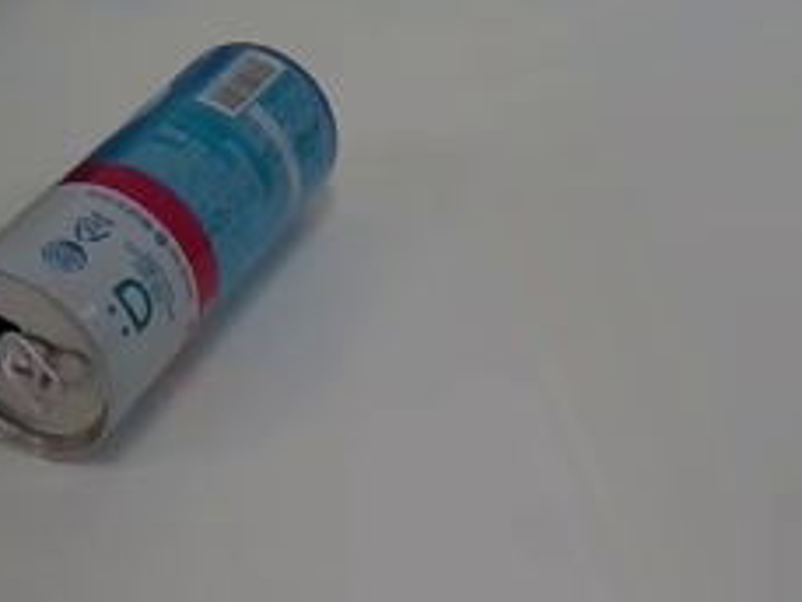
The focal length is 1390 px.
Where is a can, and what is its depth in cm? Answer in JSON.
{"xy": [75, 313], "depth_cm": 30.8}
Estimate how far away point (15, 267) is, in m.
0.31
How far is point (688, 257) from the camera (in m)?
0.39
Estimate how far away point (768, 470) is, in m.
0.32
